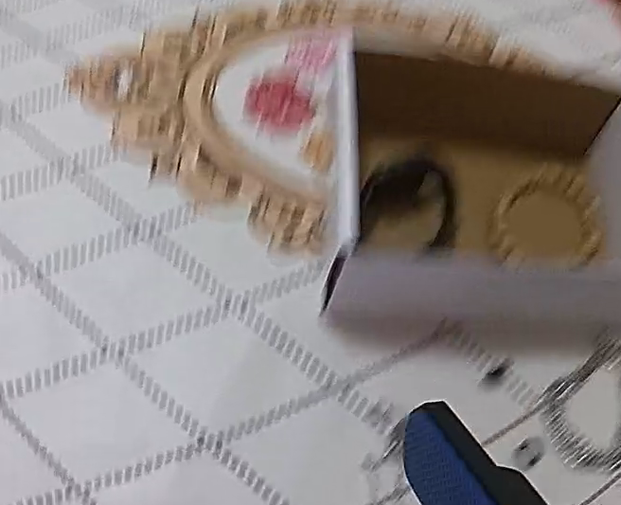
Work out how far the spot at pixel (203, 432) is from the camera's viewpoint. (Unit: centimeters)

about 25.0 cm

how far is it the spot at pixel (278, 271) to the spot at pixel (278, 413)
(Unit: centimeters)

about 7.2 cm

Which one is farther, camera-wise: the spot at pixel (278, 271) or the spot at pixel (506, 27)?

the spot at pixel (506, 27)

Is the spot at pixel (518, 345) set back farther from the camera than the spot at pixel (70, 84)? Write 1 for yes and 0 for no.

0

